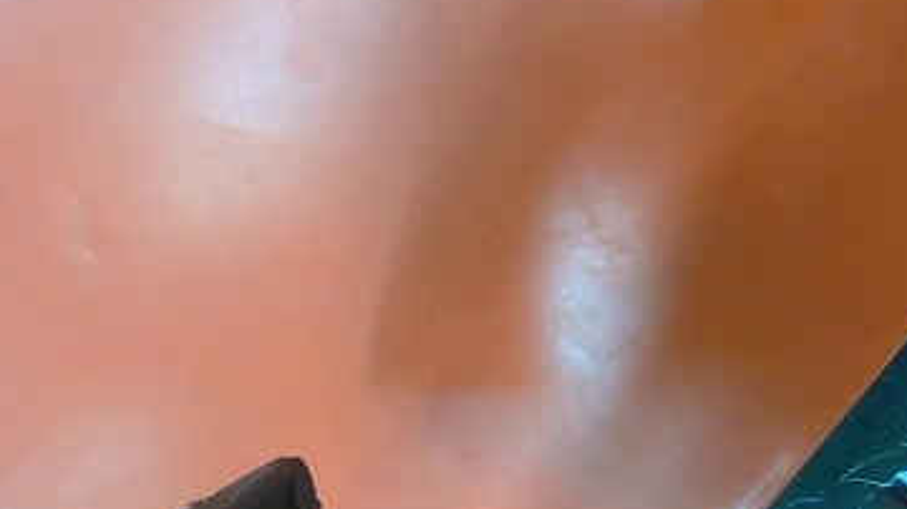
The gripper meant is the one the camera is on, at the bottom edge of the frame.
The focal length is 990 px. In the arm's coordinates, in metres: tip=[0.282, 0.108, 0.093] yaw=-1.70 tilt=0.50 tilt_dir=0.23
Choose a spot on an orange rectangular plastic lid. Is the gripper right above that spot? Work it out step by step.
Orange rectangular plastic lid: pixel (439, 132)
Spot straight below the gripper: (601, 451)
Error right in the image ≈ -0.024 m
Error up in the image ≈ 0.052 m
Image right, in the arm's axes = (cos(yaw), sin(yaw)) = (cos(-1.70), sin(-1.70)) = (-0.129, -0.992)
Image up, in the arm's axes = (-sin(yaw), cos(yaw)) = (0.992, -0.129)
Move = error right × image right + error up × image up = -0.024 × (-0.129, -0.992) + 0.052 × (0.992, -0.129) = (0.055, 0.017) m
Goal = tip + move = (0.282, 0.108) + (0.055, 0.017) = (0.337, 0.125) m
Length of the move = √(0.055² + 0.017²) = 0.058 m
Lined up (within 0.02 m)? 0.058 ≥ 0.02, so no
